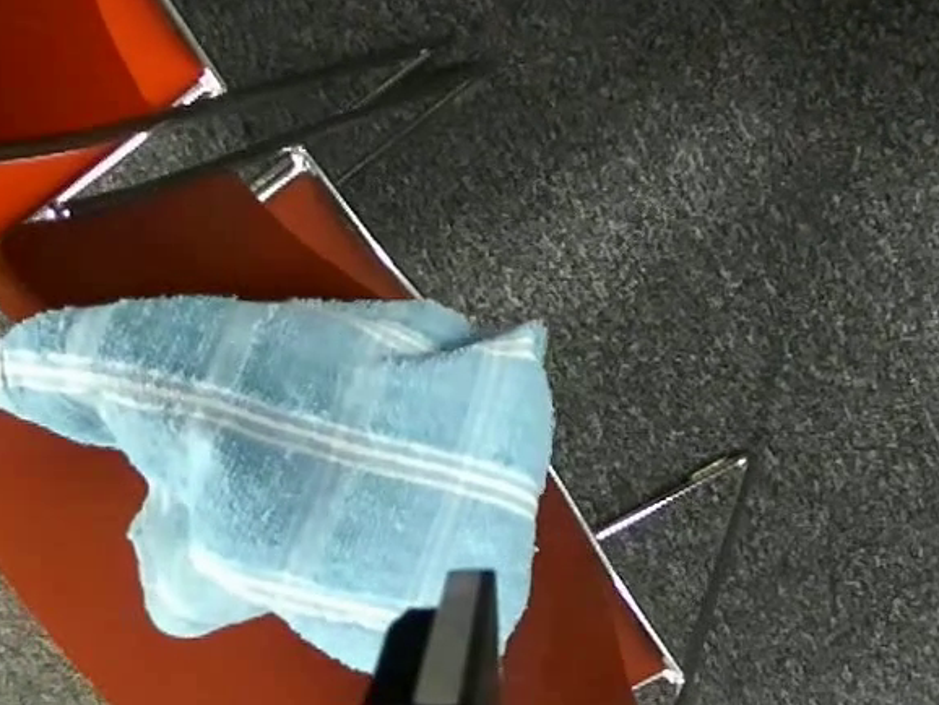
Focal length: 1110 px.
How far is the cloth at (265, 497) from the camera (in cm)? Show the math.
Actual size ≈ 11.4 cm
Opposite edges: (264, 613), (269, 304)
Size in the image = √((269 - 264)² + (613 - 304)²) = 309 px
Distance = focal length × actual size / size in the image = 1110 × 11.4 / 309 = 41.0 cm
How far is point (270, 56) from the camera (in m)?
1.12
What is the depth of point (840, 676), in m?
1.27
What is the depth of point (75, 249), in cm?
46.3
